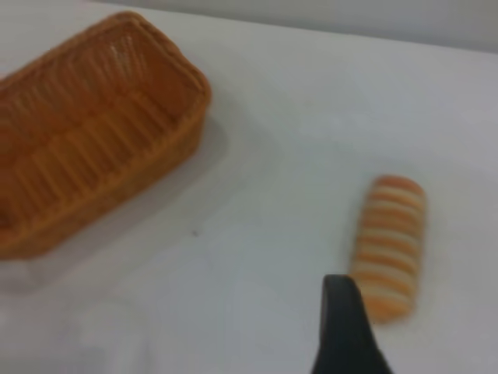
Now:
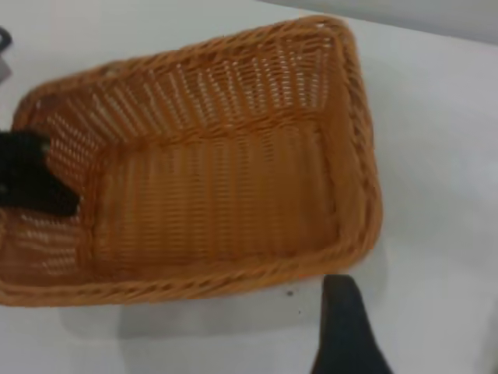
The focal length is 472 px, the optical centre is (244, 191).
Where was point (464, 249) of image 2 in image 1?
[321, 186]
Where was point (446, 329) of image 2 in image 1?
[313, 242]
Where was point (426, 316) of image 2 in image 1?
[298, 236]
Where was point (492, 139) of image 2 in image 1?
[335, 108]
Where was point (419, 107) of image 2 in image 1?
[282, 90]
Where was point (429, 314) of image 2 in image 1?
[300, 234]
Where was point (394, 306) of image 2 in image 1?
[275, 233]
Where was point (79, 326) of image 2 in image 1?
[14, 292]
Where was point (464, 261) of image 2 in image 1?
[322, 194]
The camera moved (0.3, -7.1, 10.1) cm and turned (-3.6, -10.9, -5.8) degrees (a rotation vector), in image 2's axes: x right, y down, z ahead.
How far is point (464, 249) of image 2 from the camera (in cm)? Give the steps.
Match in image 1: (321, 186)
Lens distortion: small
With the camera's turn undone = (321, 186) rotated by (3.6, 10.9, 5.8) degrees = (419, 168)
Shift in y = 168 - 249 = -81 px
Pixels from centre = 168 - 191 = -23 px
Depth = (focal length · move down - pixels from centre · move ahead) / shift = (472 · (-7.1) - (-23) · 10.1) / (-81) = (-3351.2 - (-232.3)) / (-81) = -3118.9 / (-81) = 38.5 cm
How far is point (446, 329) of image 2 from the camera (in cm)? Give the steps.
Match in image 1: (313, 242)
Lens distortion: small
With the camera's turn undone = (313, 242) rotated by (3.6, 10.9, 5.8) degrees = (403, 225)
Shift in y = 225 - 329 = -104 px
Pixels from centre = 225 - 191 = 34 px
Depth = (focal length · move down - pixels from centre · move ahead) / shift = (472 · (-7.1) - 34 · 10.1) / (-104) = (-3351.2 - 343.4) / (-104) = -3694.6 / (-104) = 35.5 cm
